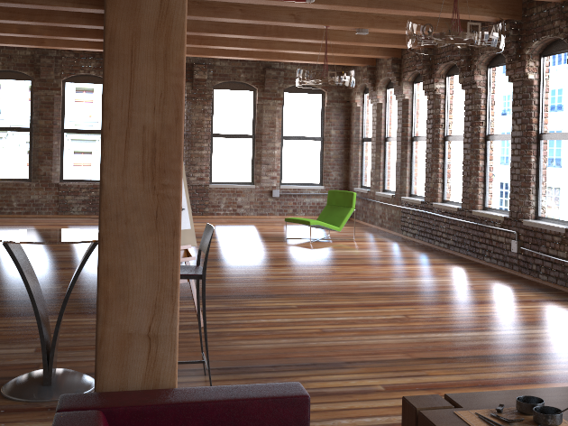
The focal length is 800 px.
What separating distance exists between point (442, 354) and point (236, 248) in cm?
619

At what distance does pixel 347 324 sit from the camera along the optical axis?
6.82 metres

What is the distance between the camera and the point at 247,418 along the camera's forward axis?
2861mm

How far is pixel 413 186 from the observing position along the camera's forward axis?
13.7 meters

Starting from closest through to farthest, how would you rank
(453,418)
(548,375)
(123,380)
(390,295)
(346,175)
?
1. (453,418)
2. (123,380)
3. (548,375)
4. (390,295)
5. (346,175)

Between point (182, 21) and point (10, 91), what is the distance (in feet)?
46.1

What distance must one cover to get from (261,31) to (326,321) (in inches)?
240

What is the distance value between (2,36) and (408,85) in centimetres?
702

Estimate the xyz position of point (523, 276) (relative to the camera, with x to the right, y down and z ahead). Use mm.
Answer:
(2881, 769, 9513)

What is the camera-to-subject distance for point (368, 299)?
7981 millimetres

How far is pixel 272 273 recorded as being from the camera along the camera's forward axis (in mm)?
9543

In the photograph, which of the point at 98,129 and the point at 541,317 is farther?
the point at 98,129

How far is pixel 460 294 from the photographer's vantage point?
8.30m

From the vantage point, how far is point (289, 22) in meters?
10.4

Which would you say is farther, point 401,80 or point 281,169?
point 281,169

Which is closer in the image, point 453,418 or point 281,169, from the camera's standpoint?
point 453,418

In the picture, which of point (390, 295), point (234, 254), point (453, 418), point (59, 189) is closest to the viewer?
point (453, 418)

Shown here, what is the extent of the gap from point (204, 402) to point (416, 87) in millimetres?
11478

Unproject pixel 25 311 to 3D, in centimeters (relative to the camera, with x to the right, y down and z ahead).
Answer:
(-222, 84, 718)

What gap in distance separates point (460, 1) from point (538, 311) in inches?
154

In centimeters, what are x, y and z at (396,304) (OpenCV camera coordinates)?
(108, 88, 772)

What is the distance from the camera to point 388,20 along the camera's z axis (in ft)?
34.8

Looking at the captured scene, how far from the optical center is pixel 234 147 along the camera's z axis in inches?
664
